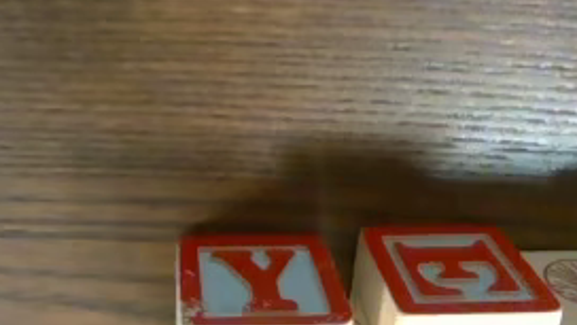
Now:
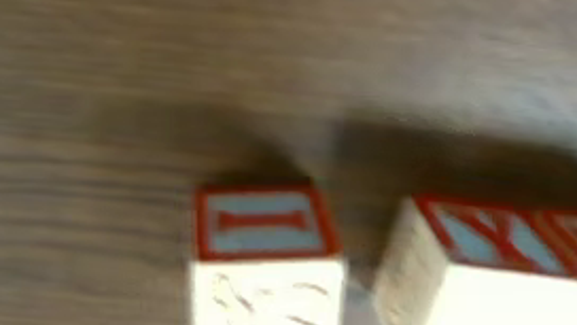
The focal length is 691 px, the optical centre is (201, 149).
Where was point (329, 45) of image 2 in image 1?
[180, 46]
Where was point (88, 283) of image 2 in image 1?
out of view
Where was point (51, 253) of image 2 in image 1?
out of view
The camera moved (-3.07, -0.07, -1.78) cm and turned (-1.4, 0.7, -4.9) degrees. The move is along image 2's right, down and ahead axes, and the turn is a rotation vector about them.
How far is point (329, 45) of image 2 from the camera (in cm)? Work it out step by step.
In image 1: (180, 46)
Lens distortion: small
Without the rotation = (180, 46) rotated by (1.4, -0.7, 4.9) degrees = (181, 27)
Shift in x = 181 - 329 = -148 px
Pixels from centre = 181 - 201 = -20 px
Depth = (focal length * move right - pixels from centre * move ahead) / shift = (691 * (-3.07) - (-20) * (-1.78)) / (-148) = (-2121.37 - 35.6) / (-148) = -2156.97 / (-148) = 14.6 cm
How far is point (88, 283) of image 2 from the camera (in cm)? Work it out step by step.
In image 1: out of view, so can't triangulate
Estimated depth ≈ 16.9 cm
